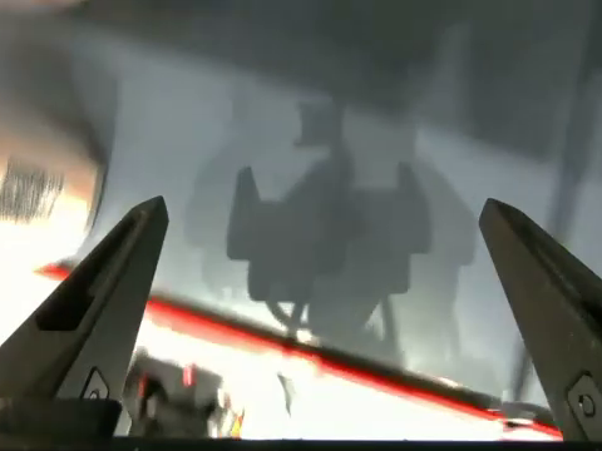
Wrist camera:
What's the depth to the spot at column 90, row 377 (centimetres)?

7.5 centimetres

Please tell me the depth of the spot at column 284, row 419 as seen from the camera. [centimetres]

22.8 centimetres

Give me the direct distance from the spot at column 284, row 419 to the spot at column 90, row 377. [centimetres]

17.5 centimetres

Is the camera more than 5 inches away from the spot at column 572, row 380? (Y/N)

N

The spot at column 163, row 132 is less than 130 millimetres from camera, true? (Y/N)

N

